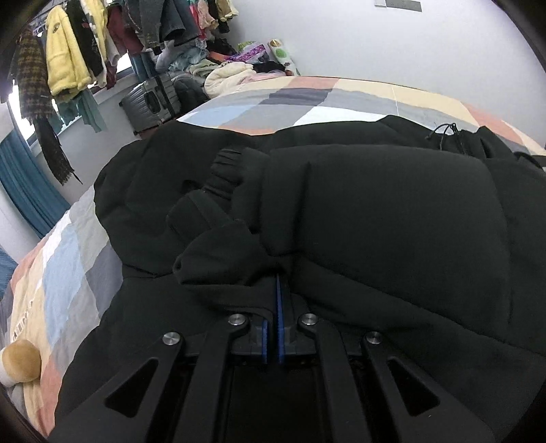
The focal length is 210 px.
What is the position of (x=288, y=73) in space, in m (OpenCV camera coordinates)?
(0.148, -1.243, 1.388)

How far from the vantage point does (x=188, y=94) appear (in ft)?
4.552

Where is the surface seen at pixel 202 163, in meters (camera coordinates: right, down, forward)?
(-0.066, -0.059, 0.189)

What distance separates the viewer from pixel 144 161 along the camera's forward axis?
207 millimetres

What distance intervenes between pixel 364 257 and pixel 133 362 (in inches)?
4.37

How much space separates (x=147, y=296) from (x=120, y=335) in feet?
0.142

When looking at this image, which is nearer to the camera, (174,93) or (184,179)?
(184,179)

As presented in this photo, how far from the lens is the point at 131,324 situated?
123mm

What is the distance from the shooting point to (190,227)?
0.453ft

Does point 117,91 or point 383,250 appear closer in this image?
point 383,250

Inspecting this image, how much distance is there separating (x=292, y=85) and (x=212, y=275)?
0.735 metres

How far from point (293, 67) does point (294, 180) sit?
5.869 ft

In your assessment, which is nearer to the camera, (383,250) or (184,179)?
(383,250)

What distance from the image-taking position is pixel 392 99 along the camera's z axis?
41.3 centimetres

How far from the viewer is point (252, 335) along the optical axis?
7.3 cm

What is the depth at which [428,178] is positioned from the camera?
8.4 cm

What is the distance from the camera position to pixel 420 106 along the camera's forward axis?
372mm
